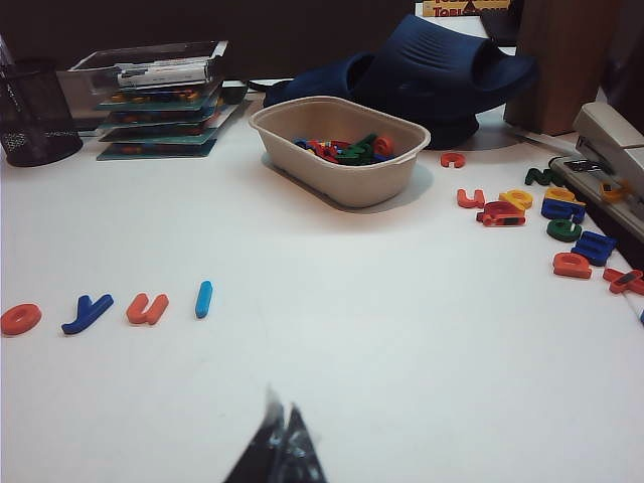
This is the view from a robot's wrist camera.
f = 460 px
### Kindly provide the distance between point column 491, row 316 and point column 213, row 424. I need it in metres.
0.177 m

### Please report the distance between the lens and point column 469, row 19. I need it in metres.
1.100 m

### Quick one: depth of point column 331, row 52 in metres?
0.648 m

